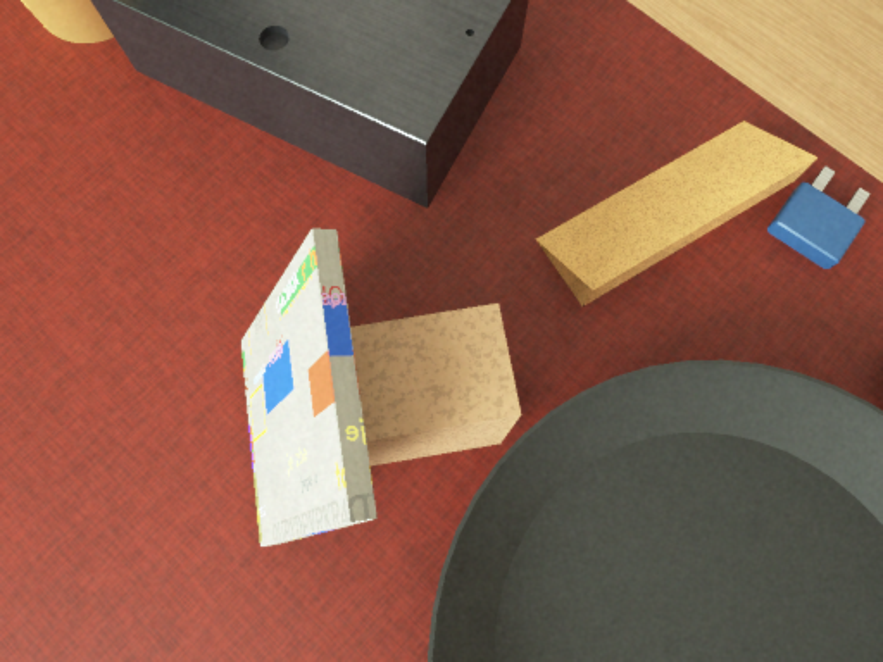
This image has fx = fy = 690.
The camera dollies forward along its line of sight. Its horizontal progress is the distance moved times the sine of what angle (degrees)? 16
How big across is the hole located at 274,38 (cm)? 1.5
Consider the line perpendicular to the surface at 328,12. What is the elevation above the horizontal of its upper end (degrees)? 90
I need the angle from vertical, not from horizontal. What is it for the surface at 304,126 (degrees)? 0
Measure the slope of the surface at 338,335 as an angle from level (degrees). 26
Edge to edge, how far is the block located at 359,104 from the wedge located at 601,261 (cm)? 6.2
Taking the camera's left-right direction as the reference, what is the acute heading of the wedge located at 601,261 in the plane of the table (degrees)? 31
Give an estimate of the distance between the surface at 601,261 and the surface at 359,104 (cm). 14.6
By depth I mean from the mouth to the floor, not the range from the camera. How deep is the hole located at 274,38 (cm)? 0.6
